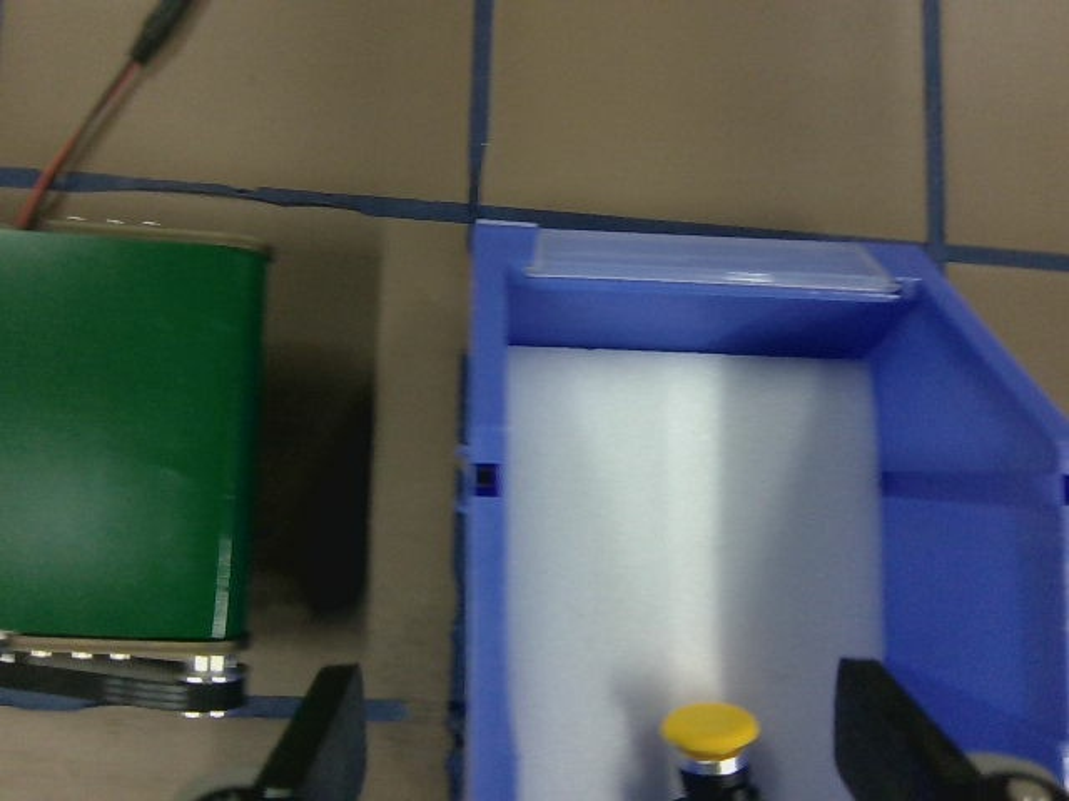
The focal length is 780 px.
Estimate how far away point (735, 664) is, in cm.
34.1
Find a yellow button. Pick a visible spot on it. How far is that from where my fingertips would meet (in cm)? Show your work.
Where the fingertips would meet: at (595, 681), depth ~ 16.0 cm
Yellow button: at (710, 733), depth ~ 30.9 cm
Forward = object depth - fingertip depth = 30.9 - 16.0 = 14.9 cm
Right of the fingertips ~ 5.7 cm
Down from the fingertips ~ 7.4 cm
Straight-line distance = sqrt(forward**2 + right**2 + down**2) = sqrt(14.9**2 + 5.7**2 + 7.4**2) = 17.6 cm
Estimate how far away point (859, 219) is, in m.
0.394
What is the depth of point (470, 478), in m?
0.232
